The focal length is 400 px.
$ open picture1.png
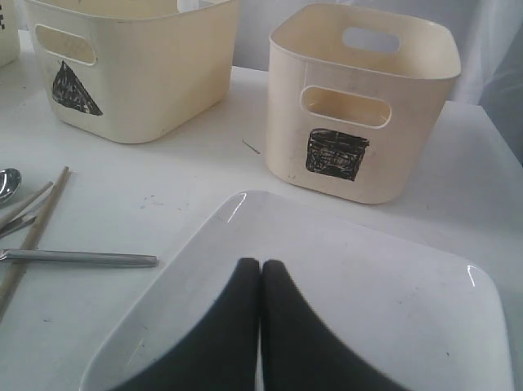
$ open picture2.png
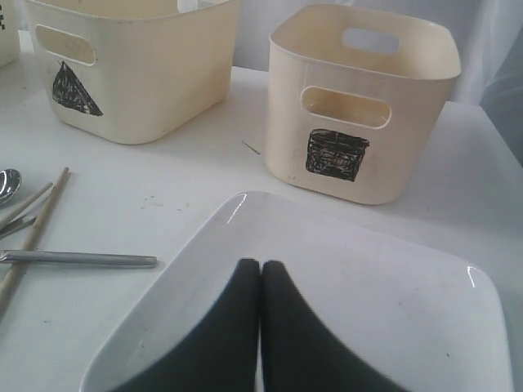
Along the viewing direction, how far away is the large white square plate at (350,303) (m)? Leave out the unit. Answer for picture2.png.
0.317
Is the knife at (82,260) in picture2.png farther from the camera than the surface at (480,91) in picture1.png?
no
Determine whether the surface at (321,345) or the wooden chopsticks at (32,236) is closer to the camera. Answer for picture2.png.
surface at (321,345)
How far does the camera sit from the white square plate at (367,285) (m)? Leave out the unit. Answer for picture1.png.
0.333
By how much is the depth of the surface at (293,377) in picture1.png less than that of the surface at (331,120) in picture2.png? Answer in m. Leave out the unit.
0.307
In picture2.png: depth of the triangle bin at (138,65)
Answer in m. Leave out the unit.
0.415
